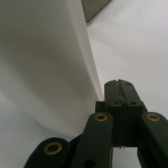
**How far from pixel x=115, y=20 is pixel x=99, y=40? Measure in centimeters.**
4.4

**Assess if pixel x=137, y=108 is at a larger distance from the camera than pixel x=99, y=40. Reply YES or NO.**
NO

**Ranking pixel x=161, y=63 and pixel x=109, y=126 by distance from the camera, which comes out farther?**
pixel x=161, y=63

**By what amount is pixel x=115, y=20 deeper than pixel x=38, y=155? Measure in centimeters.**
15.7

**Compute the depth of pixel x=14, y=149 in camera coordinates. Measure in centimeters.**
14.8

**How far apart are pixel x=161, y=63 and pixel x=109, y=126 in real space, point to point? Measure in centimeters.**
13.1

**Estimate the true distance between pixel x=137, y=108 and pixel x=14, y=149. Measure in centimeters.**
12.6

